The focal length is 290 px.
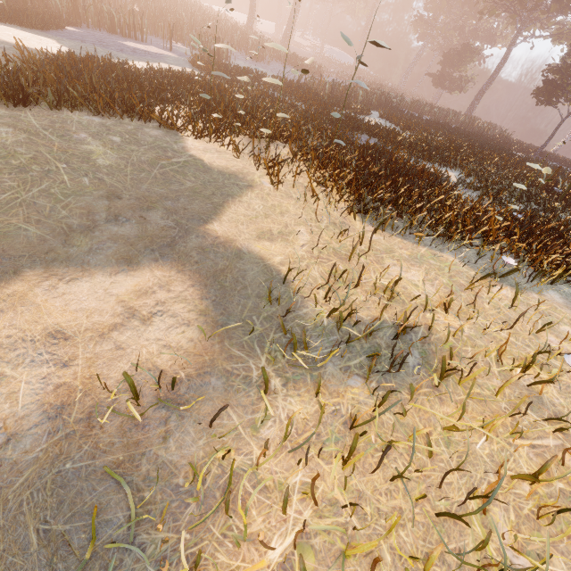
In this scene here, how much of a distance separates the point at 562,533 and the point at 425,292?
2180mm

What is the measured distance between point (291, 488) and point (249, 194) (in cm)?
385

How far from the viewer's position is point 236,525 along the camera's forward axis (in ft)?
5.76

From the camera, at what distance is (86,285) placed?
109 inches

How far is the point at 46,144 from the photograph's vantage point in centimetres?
399

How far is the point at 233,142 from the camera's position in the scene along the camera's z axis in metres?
5.29

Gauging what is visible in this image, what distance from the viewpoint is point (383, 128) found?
37.4ft

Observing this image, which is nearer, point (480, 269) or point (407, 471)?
point (407, 471)

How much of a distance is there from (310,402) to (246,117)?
5.83 metres

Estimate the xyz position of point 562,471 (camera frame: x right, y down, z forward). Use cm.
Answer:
(218, 146, 225)

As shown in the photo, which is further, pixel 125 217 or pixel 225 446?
pixel 125 217

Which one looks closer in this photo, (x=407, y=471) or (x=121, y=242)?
(x=407, y=471)

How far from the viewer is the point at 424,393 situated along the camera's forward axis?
8.54ft

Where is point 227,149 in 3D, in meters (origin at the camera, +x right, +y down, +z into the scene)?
(-1.11, -2.58, 5.41)

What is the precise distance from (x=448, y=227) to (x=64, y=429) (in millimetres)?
5655

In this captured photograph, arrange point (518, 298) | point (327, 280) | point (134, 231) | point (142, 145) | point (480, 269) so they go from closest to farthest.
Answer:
point (327, 280) → point (134, 231) → point (518, 298) → point (480, 269) → point (142, 145)

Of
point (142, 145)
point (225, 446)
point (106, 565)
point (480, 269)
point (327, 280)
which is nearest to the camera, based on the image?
point (106, 565)

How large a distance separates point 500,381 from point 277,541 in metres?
2.51

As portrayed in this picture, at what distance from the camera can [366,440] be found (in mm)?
2236

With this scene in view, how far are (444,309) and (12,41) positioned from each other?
1201 cm

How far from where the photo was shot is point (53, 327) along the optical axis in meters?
2.38

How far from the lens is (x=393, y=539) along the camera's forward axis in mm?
1705

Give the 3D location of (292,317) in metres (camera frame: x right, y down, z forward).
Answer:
(0.07, 0.33, 3.00)
